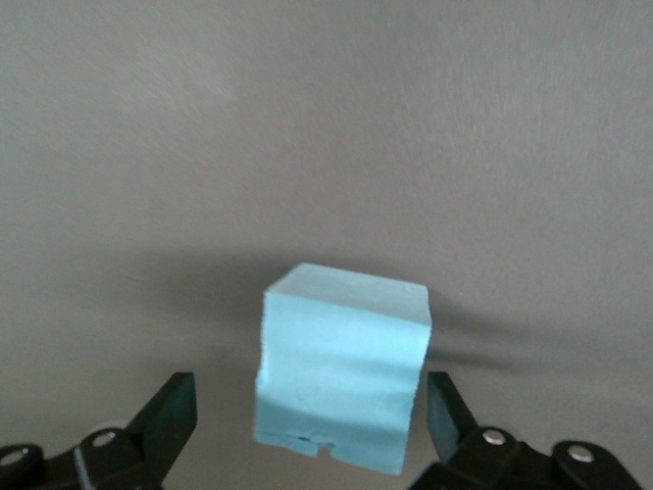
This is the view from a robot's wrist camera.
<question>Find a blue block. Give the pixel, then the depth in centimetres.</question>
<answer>(341, 368), 13.4 centimeters</answer>
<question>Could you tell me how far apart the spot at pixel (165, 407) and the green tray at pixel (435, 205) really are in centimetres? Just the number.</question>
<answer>no green tray in this image</answer>
